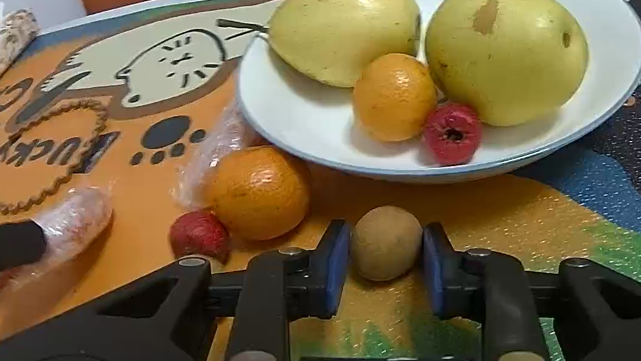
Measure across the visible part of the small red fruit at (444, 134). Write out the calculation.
True span ≈ 2.4 cm
Edge pixels: (422, 134), (481, 134)
Span in the image = 481 − 422 = 59 px
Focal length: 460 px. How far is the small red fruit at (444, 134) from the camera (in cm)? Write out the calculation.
Distance = focal length × true span / span in the image = 460 × 2.4 / 59 = 18.7 cm
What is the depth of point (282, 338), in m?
0.064
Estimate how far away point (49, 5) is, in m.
0.783
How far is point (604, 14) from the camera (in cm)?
21.9
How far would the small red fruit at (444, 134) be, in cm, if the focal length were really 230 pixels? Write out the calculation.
Distance = focal length × true span / span in the image = 230 × 2.4 / 59 = 9.4 cm
